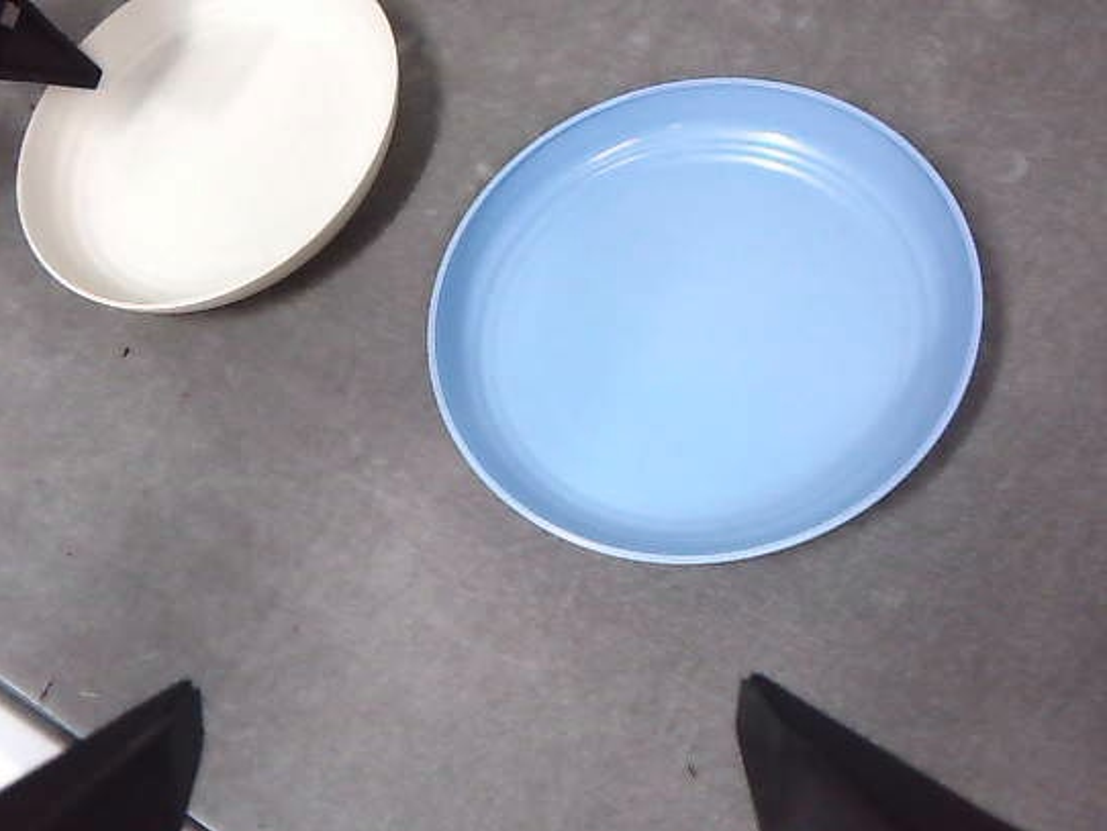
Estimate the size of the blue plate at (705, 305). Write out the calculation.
Real size: about 19.9 cm
Edge pixels: (429, 321), (979, 321)
Size in the image = 979 - 429 = 550 px
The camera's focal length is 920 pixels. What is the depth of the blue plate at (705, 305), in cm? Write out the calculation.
Distance = focal length * real size / size in the image = 920 * 19.9 / 550 = 33.3 cm
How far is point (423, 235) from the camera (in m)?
0.416
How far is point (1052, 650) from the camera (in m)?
0.300
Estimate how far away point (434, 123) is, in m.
0.435
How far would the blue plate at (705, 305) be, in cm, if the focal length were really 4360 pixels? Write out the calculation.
Distance = focal length * real size / size in the image = 4360 * 19.9 / 550 = 157.8 cm
